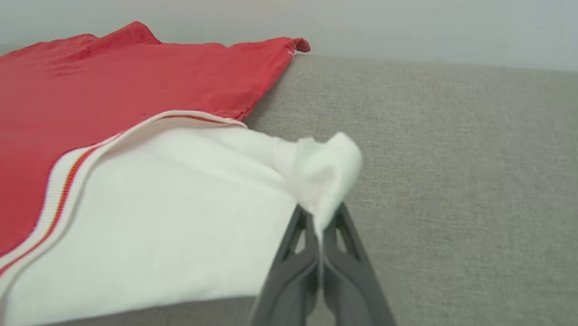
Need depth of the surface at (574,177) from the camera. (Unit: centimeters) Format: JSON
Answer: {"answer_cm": 23.5}
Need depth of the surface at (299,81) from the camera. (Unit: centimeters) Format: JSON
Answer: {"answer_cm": 34.6}
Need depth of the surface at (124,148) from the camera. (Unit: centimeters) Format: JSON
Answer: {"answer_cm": 23.0}
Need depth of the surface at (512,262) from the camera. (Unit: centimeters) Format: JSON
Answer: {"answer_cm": 19.7}
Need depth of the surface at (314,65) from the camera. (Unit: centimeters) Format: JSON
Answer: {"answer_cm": 36.7}
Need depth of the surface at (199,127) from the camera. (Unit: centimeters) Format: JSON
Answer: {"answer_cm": 23.3}
